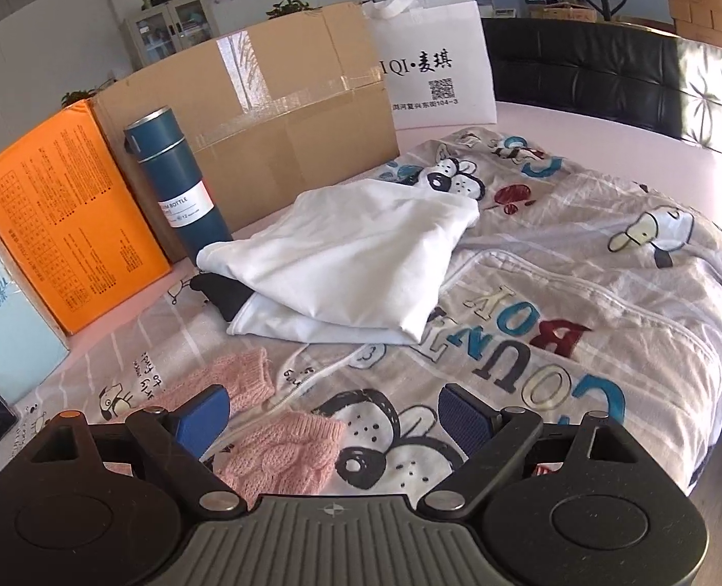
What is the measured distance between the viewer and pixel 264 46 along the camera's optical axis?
1.427ft

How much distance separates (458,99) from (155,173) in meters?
0.544

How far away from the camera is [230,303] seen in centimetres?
35.0

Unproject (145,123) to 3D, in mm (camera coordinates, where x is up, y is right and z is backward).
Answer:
(188, -232, -342)

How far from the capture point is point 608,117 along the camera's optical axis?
1.168 meters

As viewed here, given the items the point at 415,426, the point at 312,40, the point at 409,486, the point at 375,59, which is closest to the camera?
the point at 409,486

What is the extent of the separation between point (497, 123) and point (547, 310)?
533 millimetres

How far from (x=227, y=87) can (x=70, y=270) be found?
13.10 inches

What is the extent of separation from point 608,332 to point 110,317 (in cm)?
58.3

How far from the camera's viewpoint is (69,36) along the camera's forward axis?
2.210 meters

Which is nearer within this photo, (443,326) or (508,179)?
(443,326)

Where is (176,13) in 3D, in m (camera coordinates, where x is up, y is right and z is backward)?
(2.620, -1.640, -2.545)

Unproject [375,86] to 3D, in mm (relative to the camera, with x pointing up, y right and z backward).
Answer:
(319, 27, -535)

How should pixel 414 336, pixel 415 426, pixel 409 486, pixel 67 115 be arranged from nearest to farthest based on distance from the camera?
1. pixel 409 486
2. pixel 415 426
3. pixel 414 336
4. pixel 67 115

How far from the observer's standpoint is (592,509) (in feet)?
0.161

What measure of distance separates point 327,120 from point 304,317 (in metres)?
0.342

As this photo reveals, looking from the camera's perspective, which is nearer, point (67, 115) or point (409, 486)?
point (409, 486)

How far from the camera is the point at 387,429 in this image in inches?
9.66

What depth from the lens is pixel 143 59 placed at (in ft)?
8.479

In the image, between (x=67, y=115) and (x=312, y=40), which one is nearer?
(x=67, y=115)

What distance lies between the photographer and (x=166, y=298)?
415 mm

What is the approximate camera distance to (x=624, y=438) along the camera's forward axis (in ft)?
0.233

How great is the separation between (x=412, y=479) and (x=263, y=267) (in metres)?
0.238
